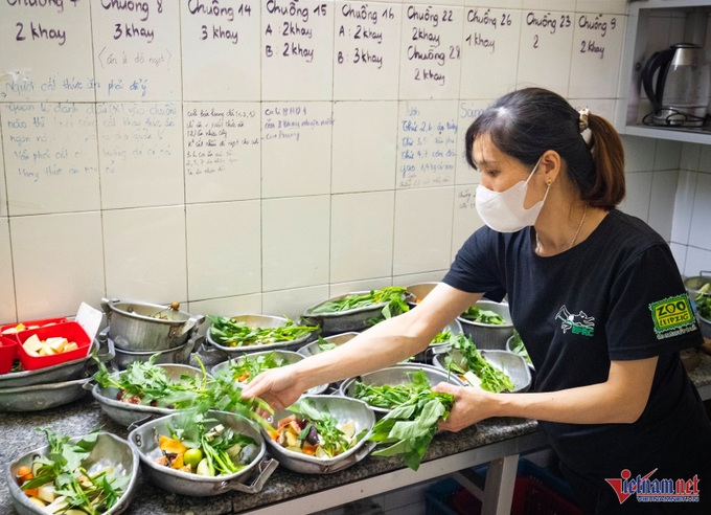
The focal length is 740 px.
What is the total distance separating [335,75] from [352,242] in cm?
59

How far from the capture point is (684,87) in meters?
3.01

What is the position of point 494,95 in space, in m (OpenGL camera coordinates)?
(0.53, 0.62, -2.85)

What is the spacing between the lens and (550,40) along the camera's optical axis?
292cm

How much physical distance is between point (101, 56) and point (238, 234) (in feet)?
2.26

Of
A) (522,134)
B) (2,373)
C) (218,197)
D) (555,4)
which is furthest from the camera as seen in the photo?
(555,4)

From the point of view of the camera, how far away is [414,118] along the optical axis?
8.87 ft

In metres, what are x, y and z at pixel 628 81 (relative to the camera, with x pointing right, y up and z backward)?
(1.16, 0.75, -3.15)

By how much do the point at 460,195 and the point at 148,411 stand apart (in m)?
1.52

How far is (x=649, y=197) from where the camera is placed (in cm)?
334

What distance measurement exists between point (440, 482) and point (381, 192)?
119 centimetres

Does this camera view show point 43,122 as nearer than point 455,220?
Yes

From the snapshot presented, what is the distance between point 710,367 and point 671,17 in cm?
158

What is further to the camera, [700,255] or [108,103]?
[700,255]

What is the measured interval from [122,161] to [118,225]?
194mm

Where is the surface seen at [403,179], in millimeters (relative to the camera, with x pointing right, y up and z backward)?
(175, 287, -2738)

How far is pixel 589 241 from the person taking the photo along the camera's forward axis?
1.72m

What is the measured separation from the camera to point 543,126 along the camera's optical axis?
1650 millimetres

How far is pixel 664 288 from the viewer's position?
161cm

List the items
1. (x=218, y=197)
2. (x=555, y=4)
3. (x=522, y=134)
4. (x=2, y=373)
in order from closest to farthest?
(x=522, y=134) → (x=2, y=373) → (x=218, y=197) → (x=555, y=4)

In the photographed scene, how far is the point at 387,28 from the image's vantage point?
2.56 metres

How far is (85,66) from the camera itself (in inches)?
83.4
